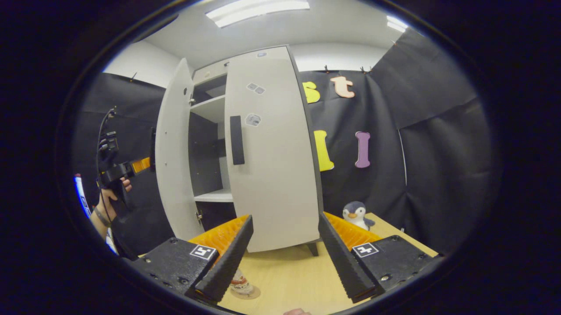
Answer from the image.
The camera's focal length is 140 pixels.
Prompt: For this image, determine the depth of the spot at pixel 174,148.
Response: 413 mm

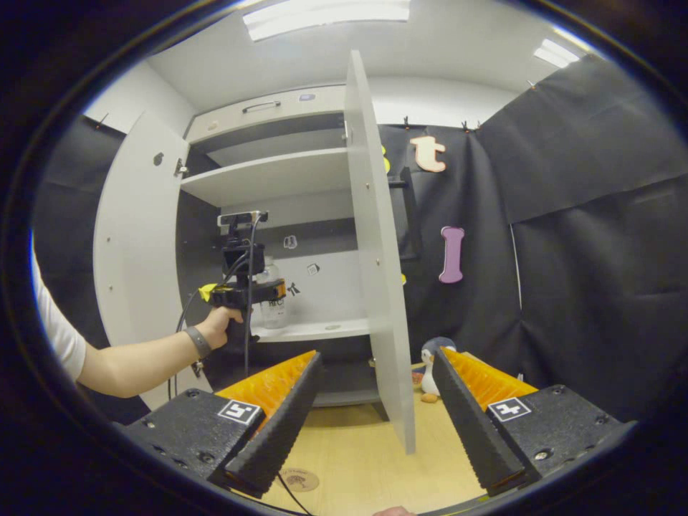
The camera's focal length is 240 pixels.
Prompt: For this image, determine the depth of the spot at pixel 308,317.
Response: 742 mm

